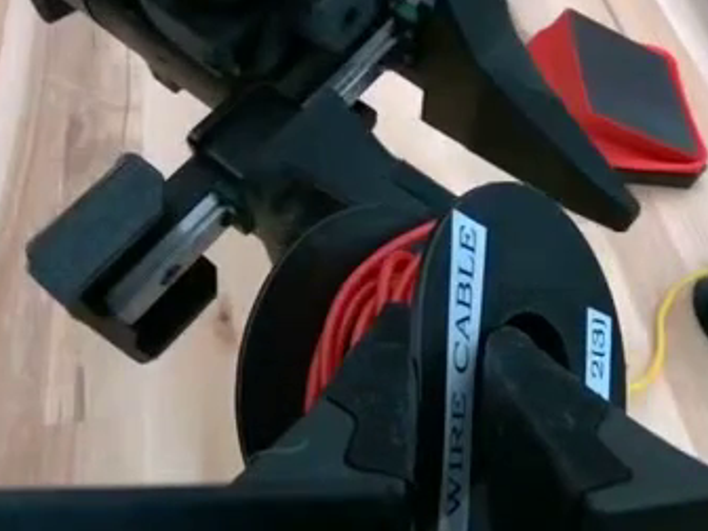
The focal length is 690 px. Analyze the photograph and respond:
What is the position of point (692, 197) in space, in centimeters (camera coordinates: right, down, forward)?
(21.9, -4.4, 42.9)

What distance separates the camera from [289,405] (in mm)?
126

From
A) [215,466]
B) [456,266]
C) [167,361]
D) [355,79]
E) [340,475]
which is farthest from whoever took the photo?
[167,361]

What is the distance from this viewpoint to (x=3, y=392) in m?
0.33

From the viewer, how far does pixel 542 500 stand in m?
0.07

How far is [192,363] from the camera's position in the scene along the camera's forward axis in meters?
0.34

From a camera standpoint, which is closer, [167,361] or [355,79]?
[355,79]

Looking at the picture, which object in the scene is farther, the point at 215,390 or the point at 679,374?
the point at 679,374

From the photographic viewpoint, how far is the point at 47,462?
0.31m

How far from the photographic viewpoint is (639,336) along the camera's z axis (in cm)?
37.3

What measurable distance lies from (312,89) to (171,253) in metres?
0.06

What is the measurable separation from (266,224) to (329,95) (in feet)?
0.11

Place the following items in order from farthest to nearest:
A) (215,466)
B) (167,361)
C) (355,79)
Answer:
(167,361) → (215,466) → (355,79)

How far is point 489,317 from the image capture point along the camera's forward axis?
0.332ft

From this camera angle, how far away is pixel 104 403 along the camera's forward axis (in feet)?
1.07

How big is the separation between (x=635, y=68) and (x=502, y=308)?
395 millimetres

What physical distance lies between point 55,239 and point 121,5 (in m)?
0.08

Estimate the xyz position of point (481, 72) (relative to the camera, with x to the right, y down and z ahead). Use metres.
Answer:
(0.033, -0.050, 0.173)

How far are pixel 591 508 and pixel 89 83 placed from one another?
0.43m

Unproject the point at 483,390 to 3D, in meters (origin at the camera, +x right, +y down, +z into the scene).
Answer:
(0.016, 0.016, 0.086)

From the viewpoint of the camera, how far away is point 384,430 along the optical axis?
68 mm

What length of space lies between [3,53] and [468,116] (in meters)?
0.36
